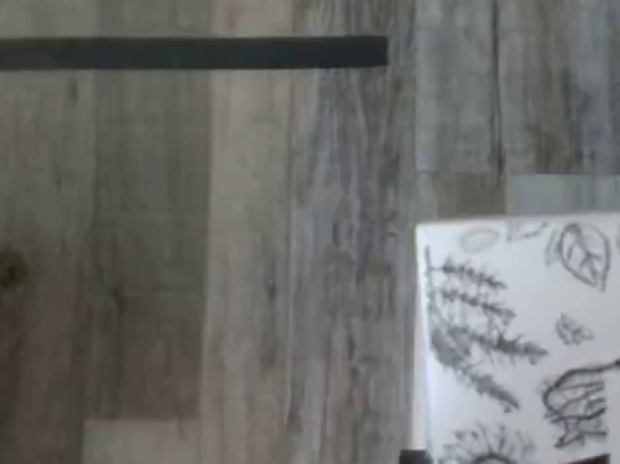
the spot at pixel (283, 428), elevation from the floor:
0.0 centimeters.
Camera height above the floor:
46.8 centimeters.
